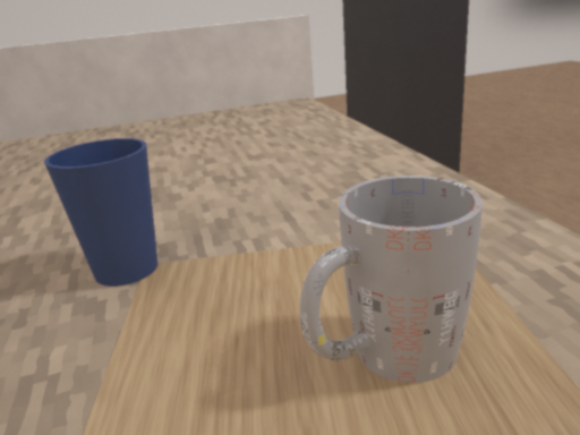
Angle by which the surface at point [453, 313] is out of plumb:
4 deg
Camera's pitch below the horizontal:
24 deg
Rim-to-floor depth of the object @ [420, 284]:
8.9 centimetres
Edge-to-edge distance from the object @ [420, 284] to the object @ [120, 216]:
16.5 centimetres
